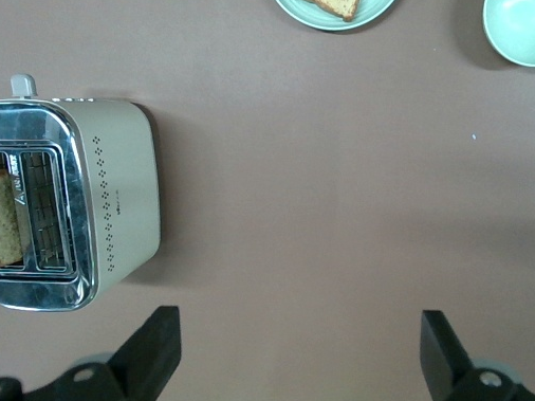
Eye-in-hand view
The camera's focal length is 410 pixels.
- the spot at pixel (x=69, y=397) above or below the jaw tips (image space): Below.
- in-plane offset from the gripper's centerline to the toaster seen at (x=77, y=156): 26.6 cm to the left; 6.0 cm up.
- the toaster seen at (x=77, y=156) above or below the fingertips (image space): Above.
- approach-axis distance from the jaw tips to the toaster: 29.1 cm.
